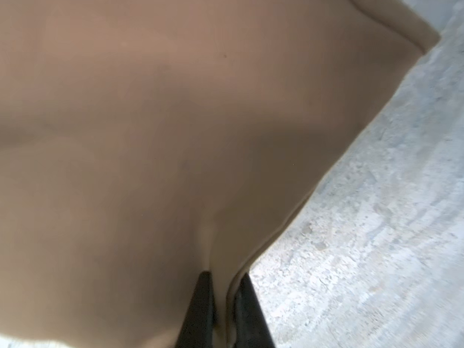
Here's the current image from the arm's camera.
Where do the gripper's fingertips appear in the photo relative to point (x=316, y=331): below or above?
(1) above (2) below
(1) above
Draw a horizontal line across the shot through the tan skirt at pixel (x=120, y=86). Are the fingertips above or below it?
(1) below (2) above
(1) below
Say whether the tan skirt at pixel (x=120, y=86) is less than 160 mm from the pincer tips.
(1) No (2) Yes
(2) Yes
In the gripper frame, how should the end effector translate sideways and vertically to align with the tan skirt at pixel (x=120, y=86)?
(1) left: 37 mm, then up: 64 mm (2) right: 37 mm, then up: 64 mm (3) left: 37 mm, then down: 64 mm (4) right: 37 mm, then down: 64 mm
(1) left: 37 mm, then up: 64 mm
